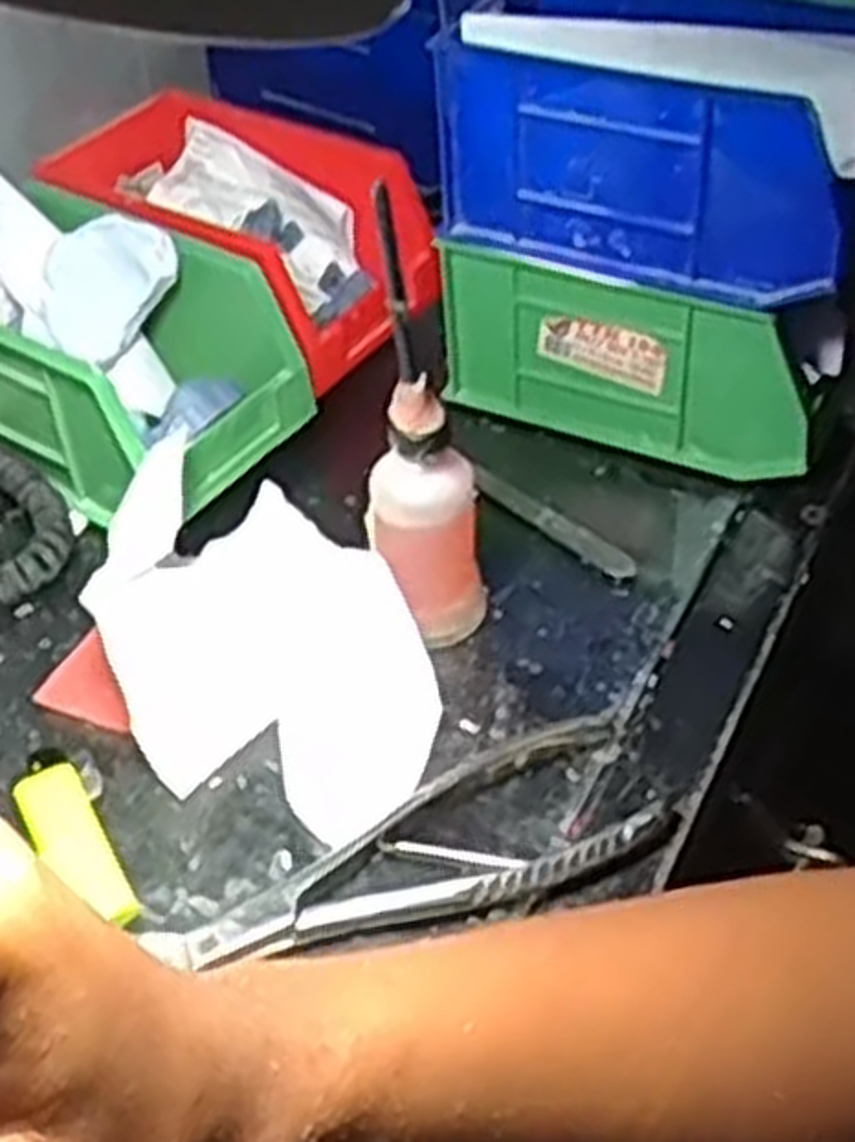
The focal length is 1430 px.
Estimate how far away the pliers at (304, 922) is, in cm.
47.3
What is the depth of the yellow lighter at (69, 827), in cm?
49.0
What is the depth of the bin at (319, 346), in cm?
66.7
